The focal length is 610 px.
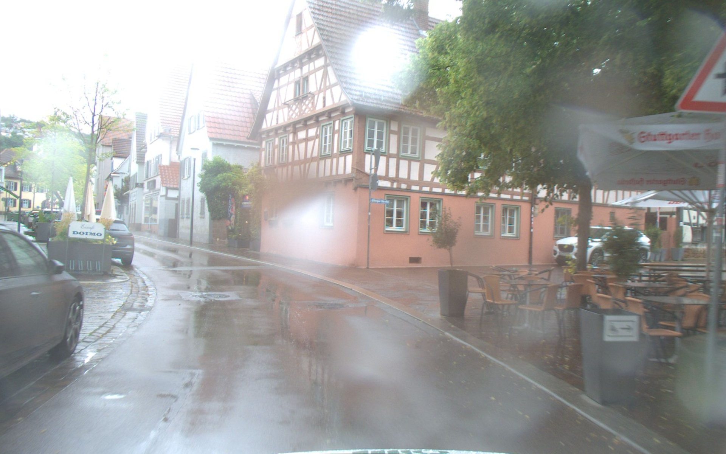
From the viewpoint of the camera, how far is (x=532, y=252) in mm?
25714

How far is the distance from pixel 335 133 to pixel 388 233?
412 cm

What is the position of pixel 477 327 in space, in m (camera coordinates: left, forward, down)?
(-1.66, 9.39, 1.52)

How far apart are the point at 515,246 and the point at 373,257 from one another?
6.93 meters

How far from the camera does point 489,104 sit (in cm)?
1015

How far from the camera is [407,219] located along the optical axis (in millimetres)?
22460

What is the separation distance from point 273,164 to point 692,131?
22719mm

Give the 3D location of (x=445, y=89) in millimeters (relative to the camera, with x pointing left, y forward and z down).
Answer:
(-1669, 13287, -2765)

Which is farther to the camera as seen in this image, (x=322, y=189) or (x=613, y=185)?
(x=322, y=189)

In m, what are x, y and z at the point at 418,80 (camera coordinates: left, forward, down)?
(-1.16, 14.33, -3.18)

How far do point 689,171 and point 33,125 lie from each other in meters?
29.9

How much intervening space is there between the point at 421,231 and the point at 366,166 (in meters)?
3.28

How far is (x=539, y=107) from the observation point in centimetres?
1156

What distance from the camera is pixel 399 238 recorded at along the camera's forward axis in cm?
2215

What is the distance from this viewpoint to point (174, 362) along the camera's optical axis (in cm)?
676

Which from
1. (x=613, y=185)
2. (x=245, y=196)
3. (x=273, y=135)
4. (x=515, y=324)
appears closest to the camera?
(x=515, y=324)

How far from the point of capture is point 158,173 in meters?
50.2

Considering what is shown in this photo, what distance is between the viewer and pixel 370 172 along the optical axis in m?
21.5

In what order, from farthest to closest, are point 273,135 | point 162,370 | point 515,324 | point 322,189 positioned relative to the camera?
point 273,135, point 322,189, point 515,324, point 162,370

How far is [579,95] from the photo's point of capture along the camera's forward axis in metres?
11.3

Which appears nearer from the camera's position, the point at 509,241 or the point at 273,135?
the point at 509,241

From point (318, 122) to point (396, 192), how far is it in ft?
14.5

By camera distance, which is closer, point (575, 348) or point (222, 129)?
point (575, 348)
